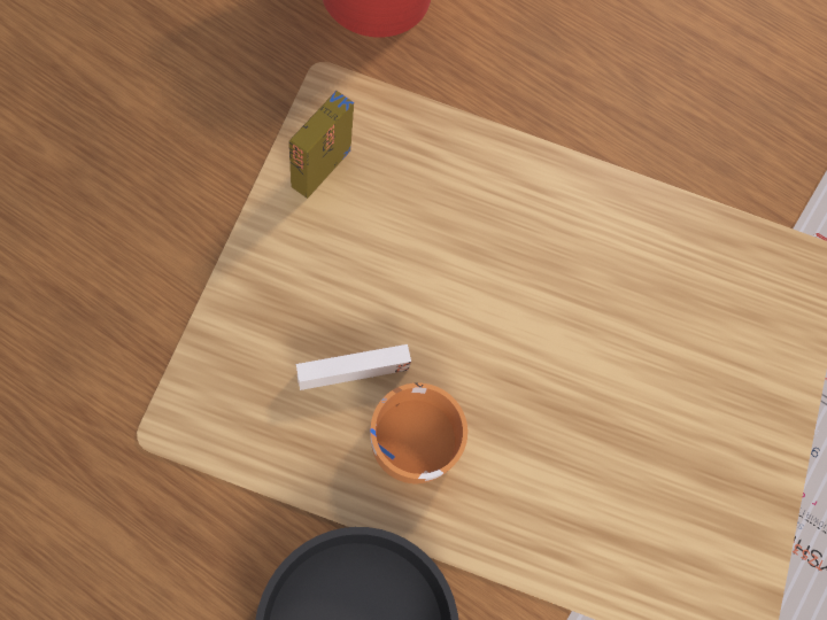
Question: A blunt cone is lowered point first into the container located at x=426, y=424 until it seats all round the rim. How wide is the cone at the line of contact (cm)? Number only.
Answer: 5.0

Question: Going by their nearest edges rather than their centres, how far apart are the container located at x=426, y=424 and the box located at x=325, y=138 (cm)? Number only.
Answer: 14.2

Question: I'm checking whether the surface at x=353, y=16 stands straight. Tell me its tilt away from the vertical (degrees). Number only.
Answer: 4

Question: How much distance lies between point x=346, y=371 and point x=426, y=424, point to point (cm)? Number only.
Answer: 5.8

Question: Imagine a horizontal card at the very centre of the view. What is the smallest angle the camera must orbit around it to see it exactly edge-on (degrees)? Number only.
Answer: 69

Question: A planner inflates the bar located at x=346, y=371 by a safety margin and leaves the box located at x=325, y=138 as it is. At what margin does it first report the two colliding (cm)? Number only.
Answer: 11.3

